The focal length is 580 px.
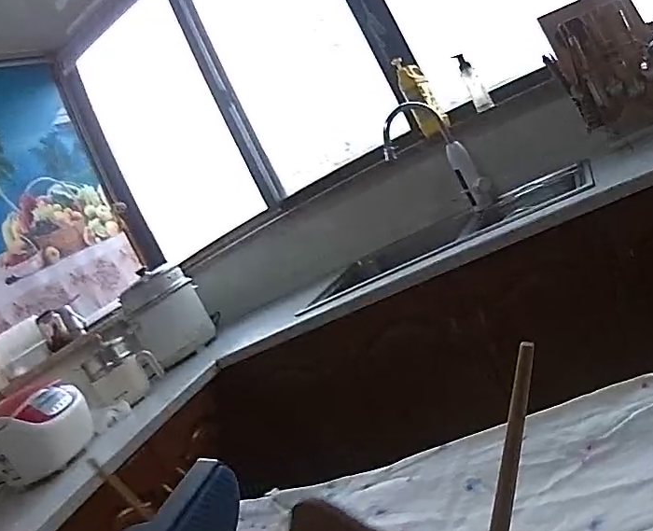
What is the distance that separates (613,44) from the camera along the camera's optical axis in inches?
49.37

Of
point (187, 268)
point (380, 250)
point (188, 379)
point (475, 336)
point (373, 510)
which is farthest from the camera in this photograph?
point (187, 268)

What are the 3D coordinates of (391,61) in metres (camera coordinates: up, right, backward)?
(0.673, 0.191, -1.808)

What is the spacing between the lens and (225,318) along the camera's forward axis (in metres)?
2.224

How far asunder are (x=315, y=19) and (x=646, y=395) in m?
1.803

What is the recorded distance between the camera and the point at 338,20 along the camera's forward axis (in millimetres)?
1873

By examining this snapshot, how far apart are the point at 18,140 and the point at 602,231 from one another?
2078mm

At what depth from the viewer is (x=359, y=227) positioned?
1903 millimetres

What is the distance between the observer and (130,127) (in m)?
2.308

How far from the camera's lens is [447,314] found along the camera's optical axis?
1251mm

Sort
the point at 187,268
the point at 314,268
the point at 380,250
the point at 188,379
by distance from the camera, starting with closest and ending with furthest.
the point at 188,379, the point at 380,250, the point at 314,268, the point at 187,268

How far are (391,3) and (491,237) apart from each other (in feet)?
3.409

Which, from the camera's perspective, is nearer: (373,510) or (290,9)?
(373,510)

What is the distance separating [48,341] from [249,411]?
2.483 ft

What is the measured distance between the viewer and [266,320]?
1.691 m

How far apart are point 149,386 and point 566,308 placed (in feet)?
3.840

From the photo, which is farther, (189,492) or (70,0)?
(70,0)

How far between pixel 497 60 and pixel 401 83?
330 millimetres

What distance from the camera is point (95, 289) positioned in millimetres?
2110

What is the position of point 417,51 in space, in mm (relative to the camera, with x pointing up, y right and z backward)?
(705, 274, -1790)

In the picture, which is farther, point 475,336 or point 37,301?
point 37,301

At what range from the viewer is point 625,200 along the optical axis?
103.4cm

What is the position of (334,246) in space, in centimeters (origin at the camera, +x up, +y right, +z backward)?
(6.3, 2.6, -196.0)
